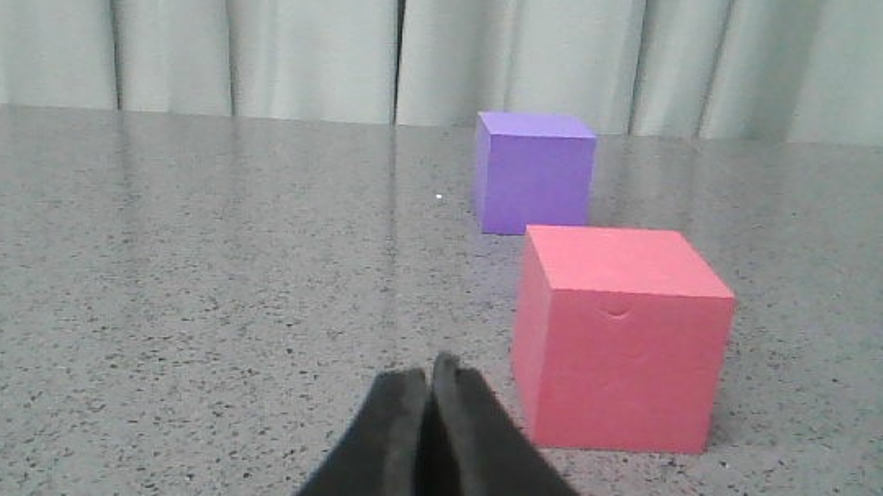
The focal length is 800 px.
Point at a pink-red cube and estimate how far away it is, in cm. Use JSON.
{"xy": [623, 313], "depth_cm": 25.6}
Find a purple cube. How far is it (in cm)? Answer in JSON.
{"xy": [532, 157], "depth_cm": 45.3}
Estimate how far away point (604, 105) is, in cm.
71.8
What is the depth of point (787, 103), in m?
0.732
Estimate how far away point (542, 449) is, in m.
0.274
